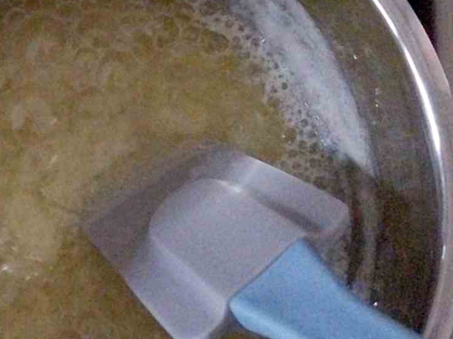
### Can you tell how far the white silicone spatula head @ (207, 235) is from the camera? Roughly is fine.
~31 cm

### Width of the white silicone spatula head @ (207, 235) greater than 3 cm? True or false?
True

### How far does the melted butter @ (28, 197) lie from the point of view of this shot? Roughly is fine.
~35 cm

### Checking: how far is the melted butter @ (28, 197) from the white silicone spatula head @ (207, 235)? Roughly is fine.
~7 cm

